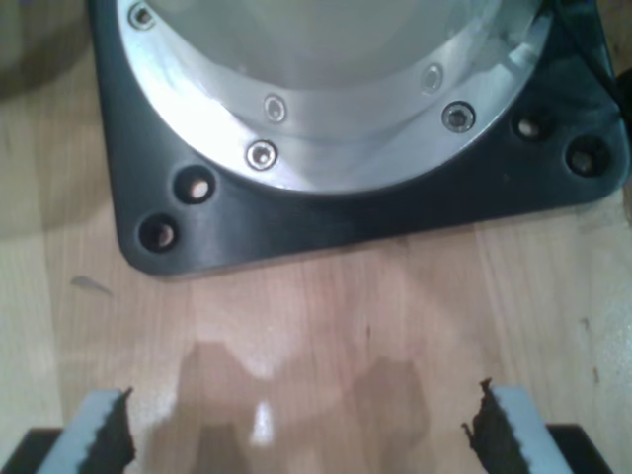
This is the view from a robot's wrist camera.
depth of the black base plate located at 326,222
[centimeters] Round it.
17
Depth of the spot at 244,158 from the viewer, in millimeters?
164
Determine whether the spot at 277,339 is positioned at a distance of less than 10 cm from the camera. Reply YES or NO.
NO
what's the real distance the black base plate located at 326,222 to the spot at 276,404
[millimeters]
54
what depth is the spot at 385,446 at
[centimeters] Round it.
17
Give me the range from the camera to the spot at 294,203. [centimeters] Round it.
17
